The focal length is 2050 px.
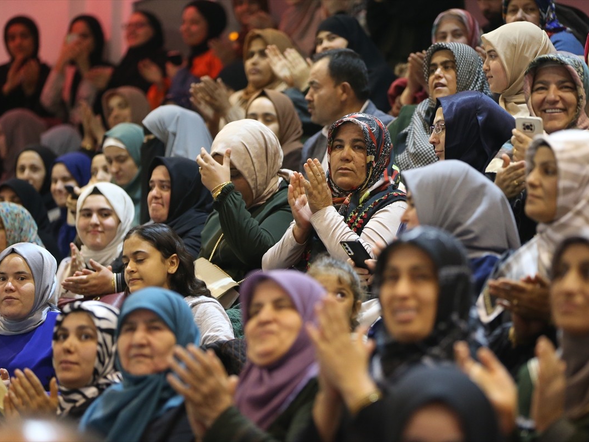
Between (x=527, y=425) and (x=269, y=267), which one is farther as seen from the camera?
(x=269, y=267)

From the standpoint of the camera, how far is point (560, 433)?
4880 mm

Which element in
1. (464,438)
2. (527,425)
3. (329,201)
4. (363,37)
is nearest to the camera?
(464,438)

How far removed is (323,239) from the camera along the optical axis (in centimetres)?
791

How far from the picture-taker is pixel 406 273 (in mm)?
5075

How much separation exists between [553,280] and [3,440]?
1472mm

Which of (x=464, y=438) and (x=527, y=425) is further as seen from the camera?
(x=527, y=425)

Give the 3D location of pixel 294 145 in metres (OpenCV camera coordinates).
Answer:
(0.00, -0.43, 11.68)

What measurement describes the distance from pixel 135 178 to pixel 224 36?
159 inches

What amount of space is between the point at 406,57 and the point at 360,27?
720 millimetres

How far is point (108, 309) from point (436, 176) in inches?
50.2

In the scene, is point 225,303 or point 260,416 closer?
point 260,416

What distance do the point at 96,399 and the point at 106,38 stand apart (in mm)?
12168

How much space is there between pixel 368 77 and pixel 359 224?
14.6ft

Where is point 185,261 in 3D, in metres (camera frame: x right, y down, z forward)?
(-0.45, 0.17, 8.55)

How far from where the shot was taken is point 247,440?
5.12 metres

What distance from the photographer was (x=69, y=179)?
13895 mm

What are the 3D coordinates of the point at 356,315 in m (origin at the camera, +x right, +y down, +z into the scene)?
(0.21, 0.32, 7.00)

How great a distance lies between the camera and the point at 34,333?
893cm

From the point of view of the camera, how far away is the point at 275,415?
5.46m

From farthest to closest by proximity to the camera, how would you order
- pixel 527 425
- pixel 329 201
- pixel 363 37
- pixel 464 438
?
pixel 363 37 > pixel 329 201 > pixel 527 425 > pixel 464 438

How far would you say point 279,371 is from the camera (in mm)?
5500

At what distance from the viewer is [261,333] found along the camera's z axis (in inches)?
215
